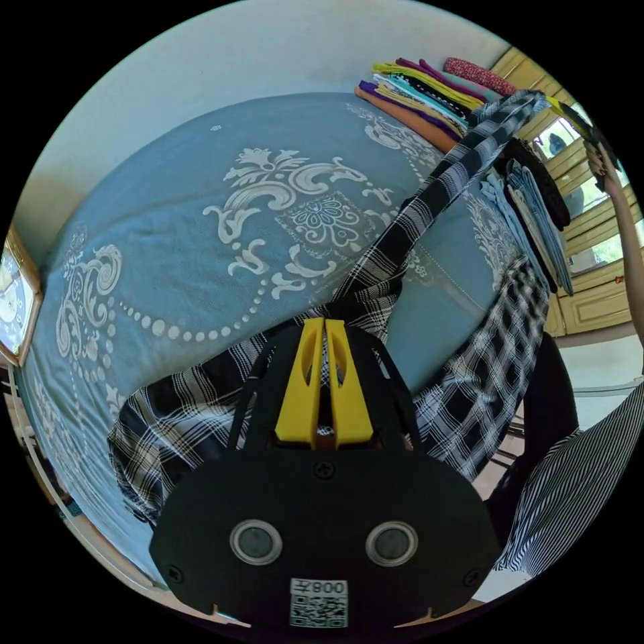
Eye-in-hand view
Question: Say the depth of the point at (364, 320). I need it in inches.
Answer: Approximately 7.7in.

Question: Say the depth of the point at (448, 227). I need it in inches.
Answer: Approximately 10.2in.

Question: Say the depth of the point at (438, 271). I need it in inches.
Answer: Approximately 9.4in.

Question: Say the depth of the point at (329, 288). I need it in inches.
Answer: Approximately 8.1in.

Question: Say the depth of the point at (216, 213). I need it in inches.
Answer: Approximately 7.5in.

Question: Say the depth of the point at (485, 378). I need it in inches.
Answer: Approximately 8.9in.

